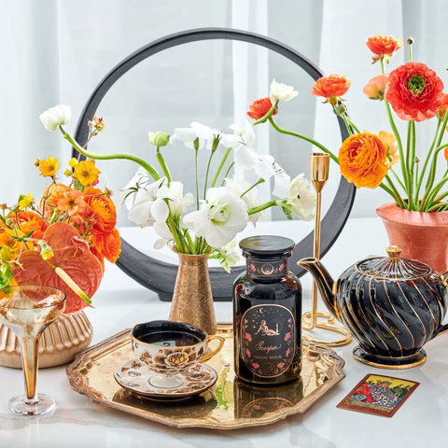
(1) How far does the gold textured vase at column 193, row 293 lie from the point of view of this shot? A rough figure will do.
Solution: About 170 centimeters.
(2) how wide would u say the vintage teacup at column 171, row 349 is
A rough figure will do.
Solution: About 12 centimeters.
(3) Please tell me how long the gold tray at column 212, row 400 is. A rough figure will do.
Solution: About 36 centimeters.
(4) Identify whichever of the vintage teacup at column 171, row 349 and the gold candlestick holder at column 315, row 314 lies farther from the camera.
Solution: The gold candlestick holder.
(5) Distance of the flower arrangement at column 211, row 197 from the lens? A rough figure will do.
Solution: About 158 centimeters.
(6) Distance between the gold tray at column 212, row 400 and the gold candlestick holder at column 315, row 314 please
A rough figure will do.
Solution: About 33 centimeters.
